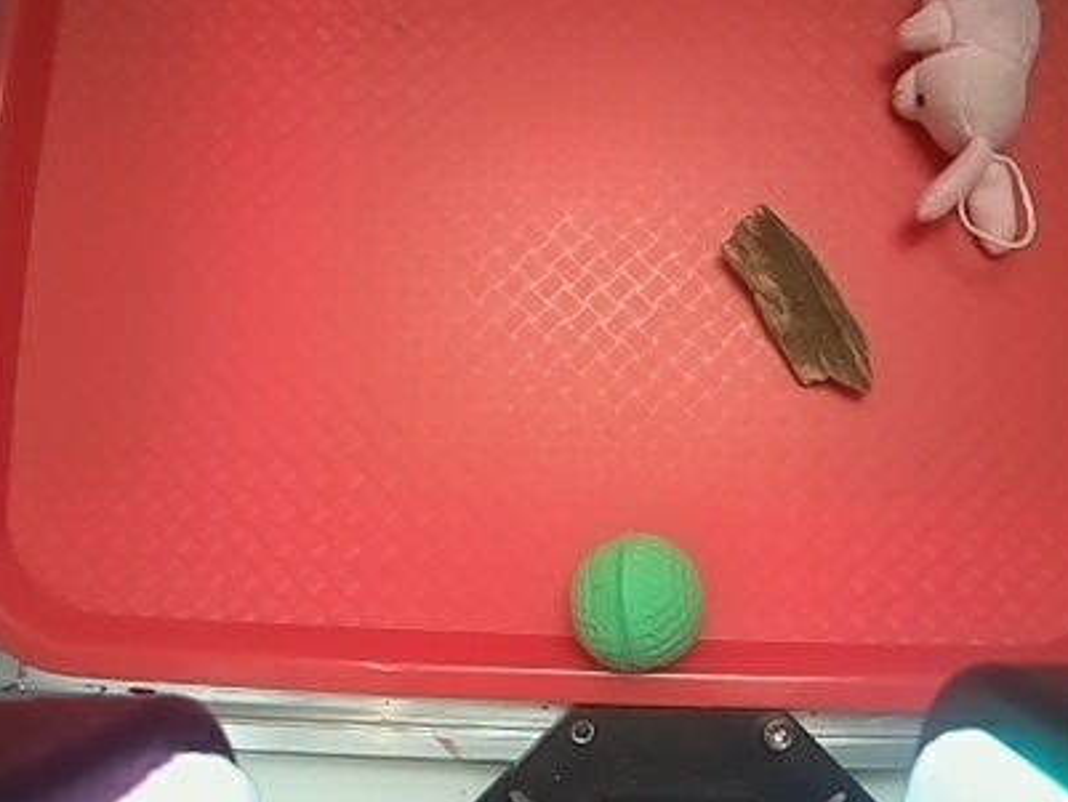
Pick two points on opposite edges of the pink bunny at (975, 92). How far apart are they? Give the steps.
Physical span ≈ 4.0 cm
Edge pixels: (896, 91), (1024, 94)
Span in the image = √((1024 - 896)² + (94 - 91)²) = 128 px
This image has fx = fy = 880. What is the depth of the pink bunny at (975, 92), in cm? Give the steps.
Depth = focal length × physical span / span in the image = 880 × 4.0 / 128 = 27.5 cm
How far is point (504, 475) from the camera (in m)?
0.29
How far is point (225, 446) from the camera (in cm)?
29.3
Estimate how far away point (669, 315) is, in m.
0.29
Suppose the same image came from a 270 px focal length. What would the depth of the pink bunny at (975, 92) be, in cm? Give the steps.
Depth = focal length × physical span / span in the image = 270 × 4.0 / 128 = 8.4 cm
